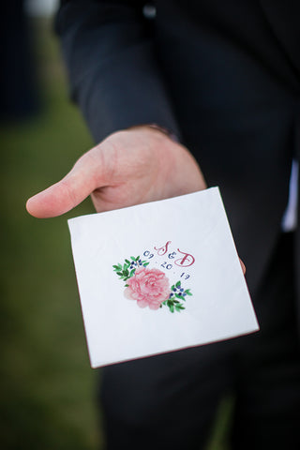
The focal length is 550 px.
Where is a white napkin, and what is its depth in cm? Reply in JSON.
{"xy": [158, 277], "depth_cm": 43.7}
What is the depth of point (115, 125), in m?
0.500
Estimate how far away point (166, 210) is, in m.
0.448
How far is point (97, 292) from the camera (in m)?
0.420
